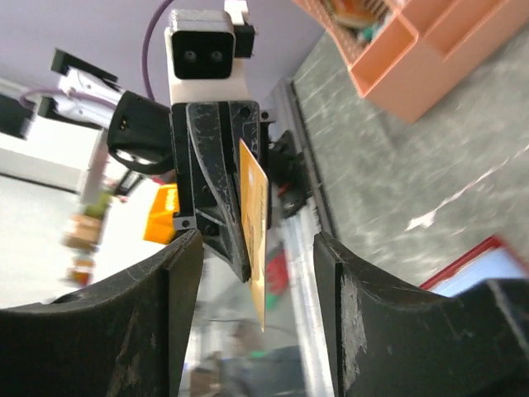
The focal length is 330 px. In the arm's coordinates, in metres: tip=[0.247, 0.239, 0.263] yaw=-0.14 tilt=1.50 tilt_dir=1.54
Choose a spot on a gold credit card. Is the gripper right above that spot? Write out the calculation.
Gold credit card: at (256, 216)
Where the gripper would land: (263, 232)
Error right in the picture ~ 0.000 m
Error up in the picture ~ 0.008 m
Picture right, in the arm's axes = (cos(yaw), sin(yaw)) = (cos(-0.14), sin(-0.14)) = (0.990, -0.140)
Picture up, in the arm's axes = (-sin(yaw), cos(yaw)) = (0.140, 0.990)
Move = error right * picture right + error up * picture up = 0.000 * (0.990, -0.140) + 0.008 * (0.140, 0.990) = (0.001, 0.008) m
New position = tip + move = (0.247, 0.239) + (0.001, 0.008) = (0.248, 0.247) m
Length of the move = sqrt(0.001**2 + 0.008**2) = 0.008 m
Lined up (within 0.02 m)? 0.008 < 0.02, so yes
